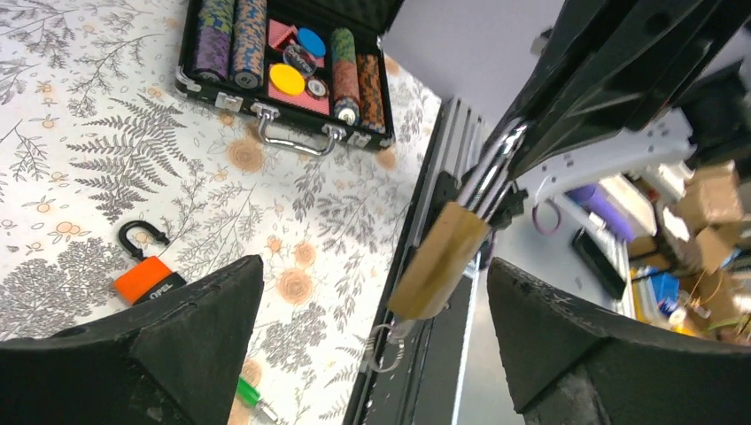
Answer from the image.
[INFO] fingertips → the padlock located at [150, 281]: 28.1 cm
